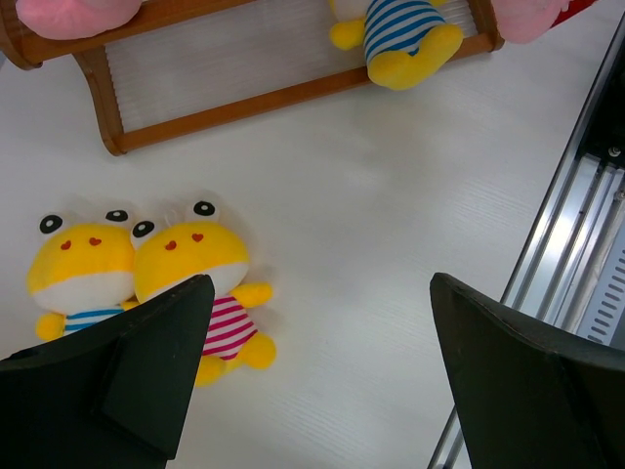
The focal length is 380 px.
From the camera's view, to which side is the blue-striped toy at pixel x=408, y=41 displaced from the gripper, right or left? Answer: right
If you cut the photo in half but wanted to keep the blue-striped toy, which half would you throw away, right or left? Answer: left
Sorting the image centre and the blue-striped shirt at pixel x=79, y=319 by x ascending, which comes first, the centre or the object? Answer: the object
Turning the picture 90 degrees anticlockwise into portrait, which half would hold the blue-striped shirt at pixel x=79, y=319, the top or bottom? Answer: bottom
